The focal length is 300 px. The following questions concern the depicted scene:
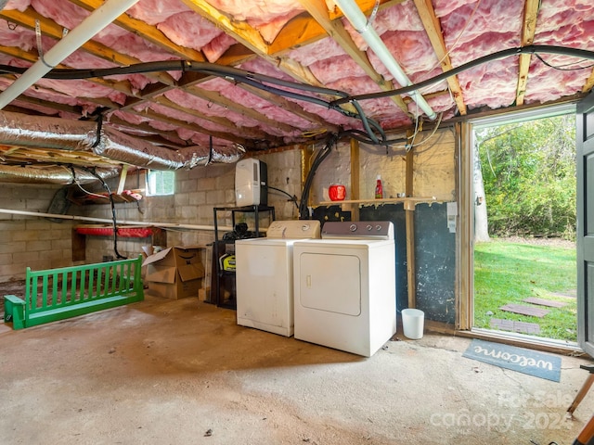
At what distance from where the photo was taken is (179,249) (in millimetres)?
4254

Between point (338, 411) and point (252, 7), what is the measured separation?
2.21 m

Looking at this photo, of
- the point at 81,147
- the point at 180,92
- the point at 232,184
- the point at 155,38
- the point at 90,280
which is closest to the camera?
the point at 155,38

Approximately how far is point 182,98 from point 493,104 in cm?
269

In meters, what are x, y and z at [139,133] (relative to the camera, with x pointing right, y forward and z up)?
(-1.92, 3.63, 1.10)

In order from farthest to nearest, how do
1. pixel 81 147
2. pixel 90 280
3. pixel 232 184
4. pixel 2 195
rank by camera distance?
pixel 2 195 → pixel 232 184 → pixel 90 280 → pixel 81 147

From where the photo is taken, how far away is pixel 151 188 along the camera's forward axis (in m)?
5.45

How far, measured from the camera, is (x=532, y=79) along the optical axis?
7.02 ft

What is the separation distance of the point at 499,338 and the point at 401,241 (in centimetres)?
119

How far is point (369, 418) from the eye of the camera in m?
1.66

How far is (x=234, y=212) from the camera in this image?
4.26 m

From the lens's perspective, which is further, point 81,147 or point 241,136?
point 241,136

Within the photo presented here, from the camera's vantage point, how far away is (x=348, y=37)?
5.23 feet

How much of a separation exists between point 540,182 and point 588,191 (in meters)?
4.89

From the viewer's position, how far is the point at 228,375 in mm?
2109

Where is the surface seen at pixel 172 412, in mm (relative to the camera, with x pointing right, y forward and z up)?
(-724, 1723, -1101)

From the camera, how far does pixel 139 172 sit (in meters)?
5.62

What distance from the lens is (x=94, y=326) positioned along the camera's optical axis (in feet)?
10.2

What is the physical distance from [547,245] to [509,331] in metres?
4.14

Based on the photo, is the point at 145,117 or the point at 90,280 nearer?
the point at 145,117

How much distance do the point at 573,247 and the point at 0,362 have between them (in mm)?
8387

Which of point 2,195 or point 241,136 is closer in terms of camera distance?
point 241,136

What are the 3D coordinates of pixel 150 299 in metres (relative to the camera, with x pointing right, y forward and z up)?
(-2.05, 4.16, -1.09)
